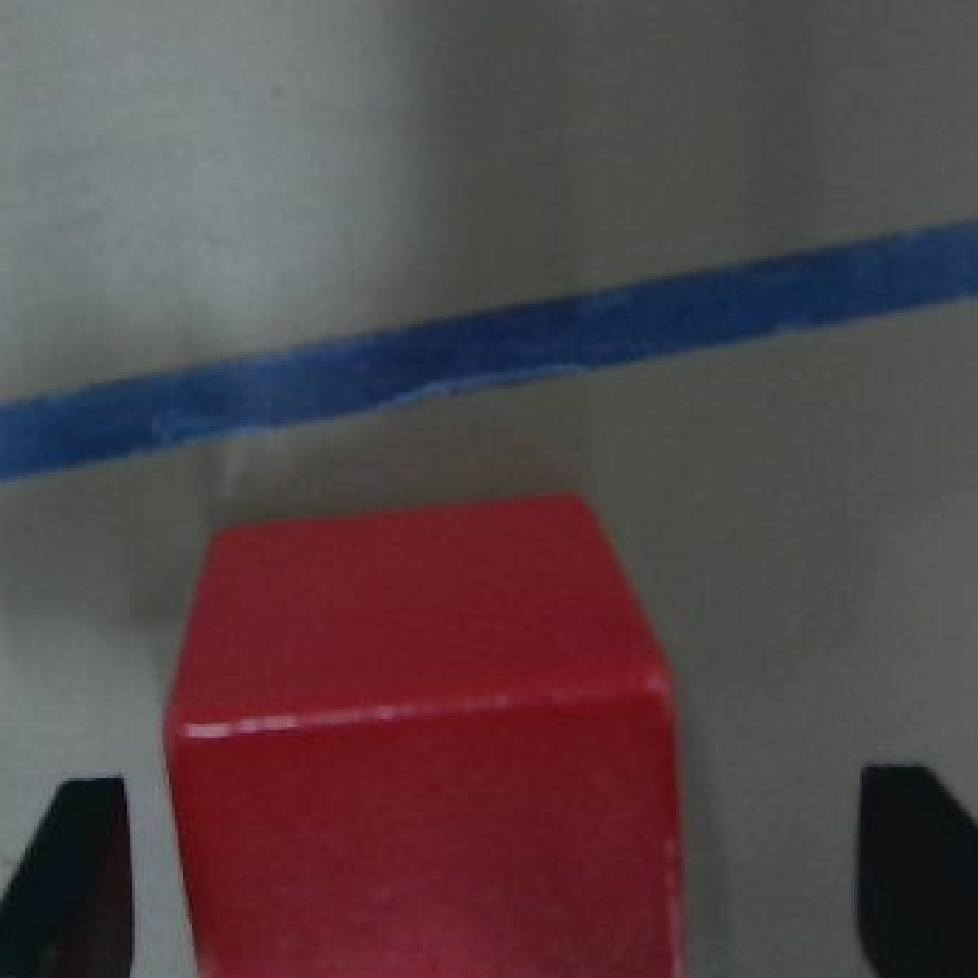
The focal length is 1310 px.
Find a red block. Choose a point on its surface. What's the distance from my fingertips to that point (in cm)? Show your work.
Where the fingertips would meet: pixel (486, 812), depth ≈ 16.0 cm
Red block: pixel (424, 748), depth ≈ 12.2 cm
Forward = object depth - fingertip depth = 12.2 - 16.0 = -3.8 cm
Right of the fingertips ≈ -0.9 cm
Down from the fingertips ≈ -2.0 cm
Straight-line distance = √(forward² + right² + down²) = √((-3.8)² + (-0.9)² + (-2.0)²) = 4.4 cm
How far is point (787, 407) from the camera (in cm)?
16.6
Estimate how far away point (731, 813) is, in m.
0.180
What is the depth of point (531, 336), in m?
0.162
